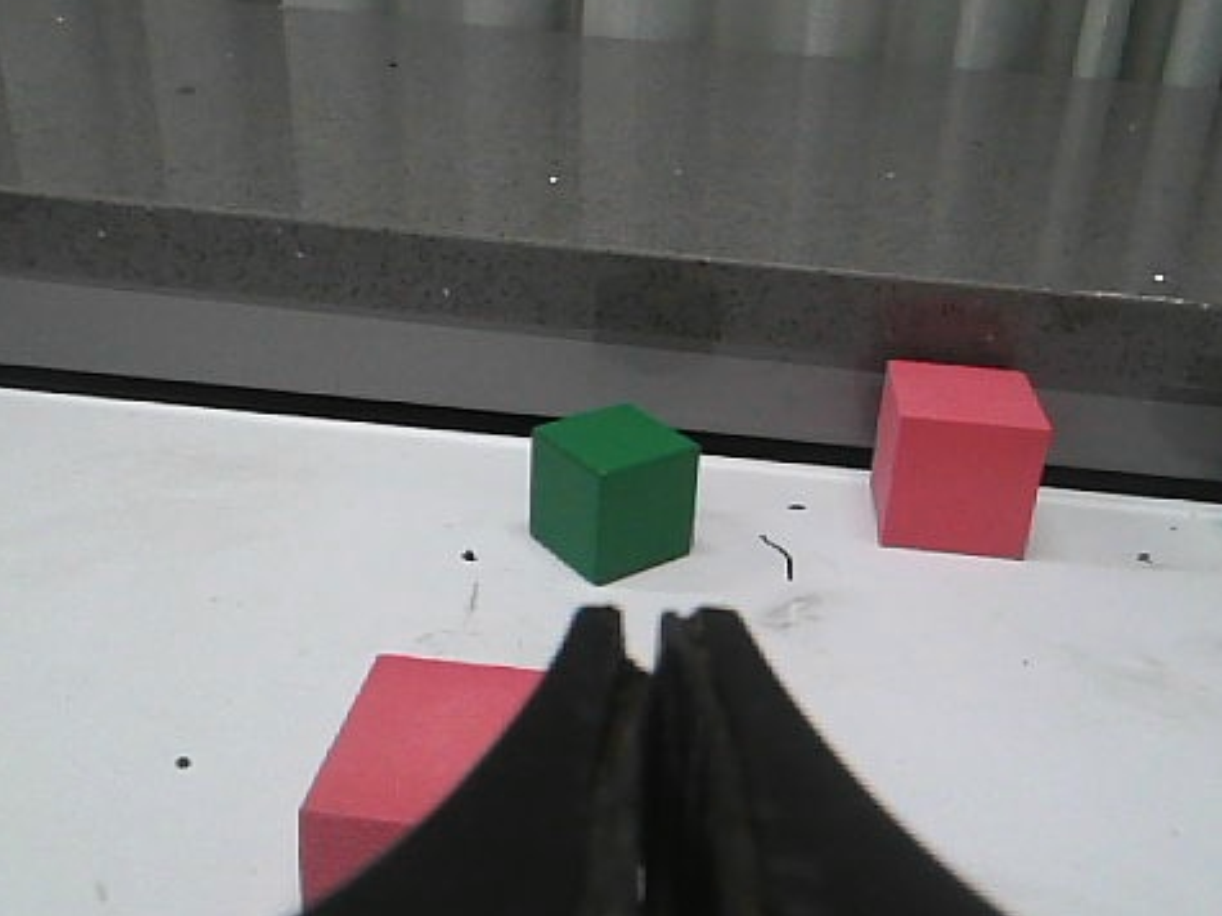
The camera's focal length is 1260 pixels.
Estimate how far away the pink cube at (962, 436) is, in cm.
53.9
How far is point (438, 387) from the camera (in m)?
0.590
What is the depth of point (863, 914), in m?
0.070
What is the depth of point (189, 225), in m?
0.564
